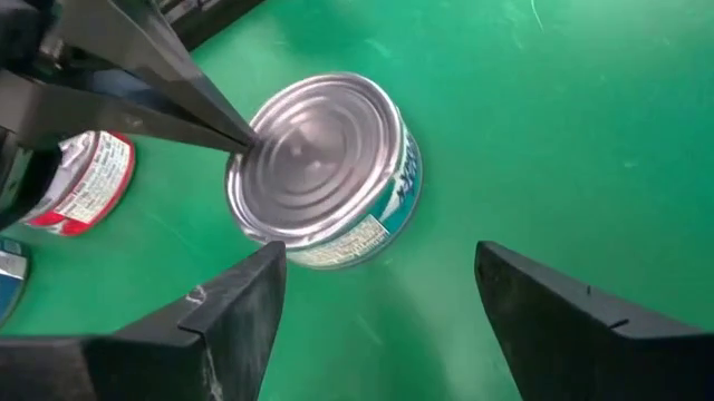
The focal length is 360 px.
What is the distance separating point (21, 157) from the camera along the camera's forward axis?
14.8 centimetres

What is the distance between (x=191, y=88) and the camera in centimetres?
14.9

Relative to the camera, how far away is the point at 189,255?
0.20 m

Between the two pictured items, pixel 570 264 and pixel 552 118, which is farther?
pixel 552 118

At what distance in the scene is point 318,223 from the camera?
0.14 metres

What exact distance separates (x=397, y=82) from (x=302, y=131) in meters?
0.06

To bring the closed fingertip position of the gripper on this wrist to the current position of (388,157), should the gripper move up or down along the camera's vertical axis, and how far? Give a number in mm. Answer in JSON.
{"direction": "up", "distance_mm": 34}

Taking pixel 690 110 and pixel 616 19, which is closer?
pixel 690 110

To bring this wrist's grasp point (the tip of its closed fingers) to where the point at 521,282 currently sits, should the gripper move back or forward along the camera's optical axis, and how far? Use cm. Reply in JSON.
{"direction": "back", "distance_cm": 2.6}

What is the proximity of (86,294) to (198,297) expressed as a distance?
8.16 inches

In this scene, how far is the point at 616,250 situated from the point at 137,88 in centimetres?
19.2

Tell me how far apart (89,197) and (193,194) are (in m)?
0.07

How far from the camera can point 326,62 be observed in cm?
22.2

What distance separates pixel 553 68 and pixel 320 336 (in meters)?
0.15

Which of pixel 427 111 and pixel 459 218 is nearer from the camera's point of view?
pixel 459 218

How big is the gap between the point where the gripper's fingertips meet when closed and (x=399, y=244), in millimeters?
46

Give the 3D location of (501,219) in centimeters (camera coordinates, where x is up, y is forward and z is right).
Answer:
(-0.9, 14.1, 5.7)

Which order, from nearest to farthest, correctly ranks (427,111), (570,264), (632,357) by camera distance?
(632,357) → (570,264) → (427,111)

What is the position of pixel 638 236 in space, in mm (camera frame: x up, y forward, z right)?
(-13, 121, 95)

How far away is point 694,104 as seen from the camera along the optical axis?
0.430 feet

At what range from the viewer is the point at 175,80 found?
14.5 centimetres

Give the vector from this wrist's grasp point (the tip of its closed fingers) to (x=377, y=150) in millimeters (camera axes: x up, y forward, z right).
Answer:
(37, 33, -2)

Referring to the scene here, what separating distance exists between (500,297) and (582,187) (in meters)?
0.07

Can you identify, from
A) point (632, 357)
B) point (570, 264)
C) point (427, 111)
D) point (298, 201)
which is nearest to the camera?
point (632, 357)

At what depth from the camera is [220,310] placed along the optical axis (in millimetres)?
65

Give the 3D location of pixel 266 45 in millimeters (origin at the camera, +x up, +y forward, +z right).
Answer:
(108, 256, -63)

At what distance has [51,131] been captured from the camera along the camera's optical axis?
138 mm
